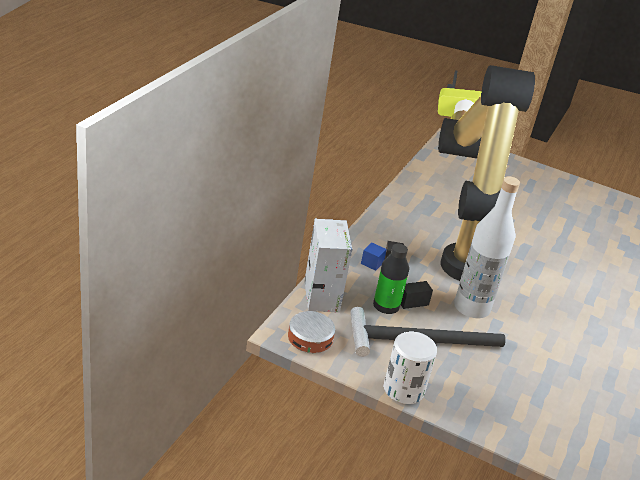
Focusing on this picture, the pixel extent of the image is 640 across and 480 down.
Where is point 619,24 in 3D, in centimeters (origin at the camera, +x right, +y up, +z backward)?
(163.5, 117.7, -473.9)

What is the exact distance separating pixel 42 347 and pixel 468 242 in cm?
148.6

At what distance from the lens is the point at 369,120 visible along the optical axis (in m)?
4.188

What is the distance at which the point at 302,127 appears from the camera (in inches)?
95.93

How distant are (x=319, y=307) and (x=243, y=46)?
2.091 ft

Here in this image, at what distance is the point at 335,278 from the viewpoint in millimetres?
1636

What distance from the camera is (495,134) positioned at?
1.701 metres

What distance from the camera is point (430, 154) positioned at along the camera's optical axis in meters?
2.254

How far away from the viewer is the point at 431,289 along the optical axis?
67.84 inches

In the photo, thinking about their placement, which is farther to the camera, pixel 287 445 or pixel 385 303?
pixel 287 445

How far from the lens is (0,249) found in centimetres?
301.5

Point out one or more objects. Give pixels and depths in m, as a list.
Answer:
- block (416,295): 1.714 m
- can (311,332): 1.577 m

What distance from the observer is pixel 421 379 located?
4.847 feet

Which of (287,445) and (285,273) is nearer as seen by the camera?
(287,445)

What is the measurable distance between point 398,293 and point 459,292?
13.7cm

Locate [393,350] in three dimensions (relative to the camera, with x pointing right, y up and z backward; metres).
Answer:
(0.125, -0.188, -1.479)

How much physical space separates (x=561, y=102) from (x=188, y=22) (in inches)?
82.04

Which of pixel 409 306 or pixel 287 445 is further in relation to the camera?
pixel 287 445
